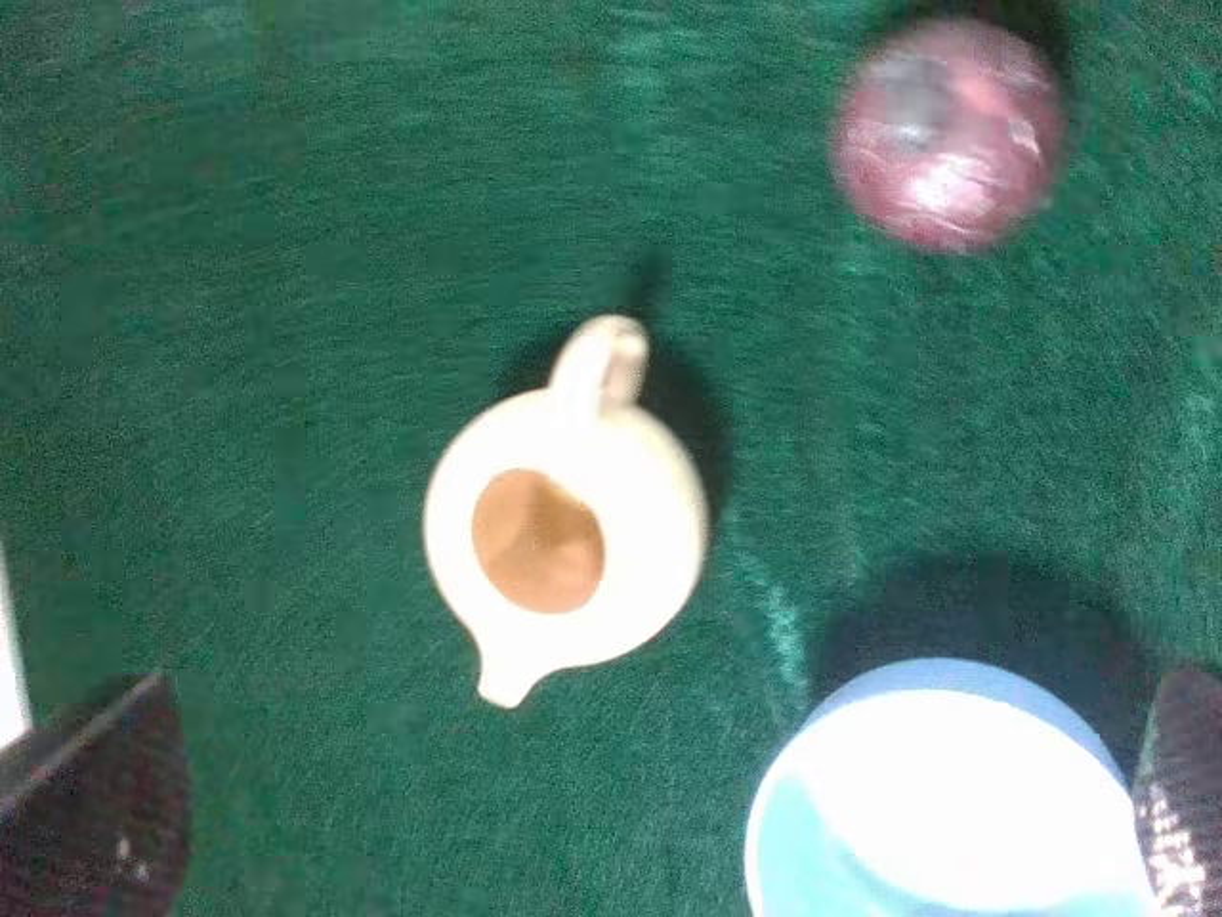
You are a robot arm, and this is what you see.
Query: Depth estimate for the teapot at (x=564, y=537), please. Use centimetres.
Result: 36.2 cm.
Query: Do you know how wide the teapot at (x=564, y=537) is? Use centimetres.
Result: 9.1 cm.
